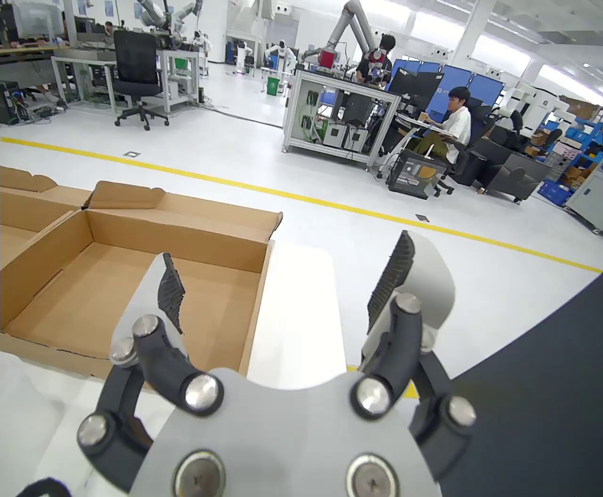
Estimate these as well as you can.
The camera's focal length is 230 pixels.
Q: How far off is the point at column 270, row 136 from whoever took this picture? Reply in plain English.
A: Depth: 10.7 ft.
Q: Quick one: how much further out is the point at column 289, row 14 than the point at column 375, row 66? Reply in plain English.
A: Looks like 7.8 ft.
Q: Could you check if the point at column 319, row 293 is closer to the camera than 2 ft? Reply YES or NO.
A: YES.
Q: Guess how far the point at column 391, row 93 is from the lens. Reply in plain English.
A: 8.0 ft.
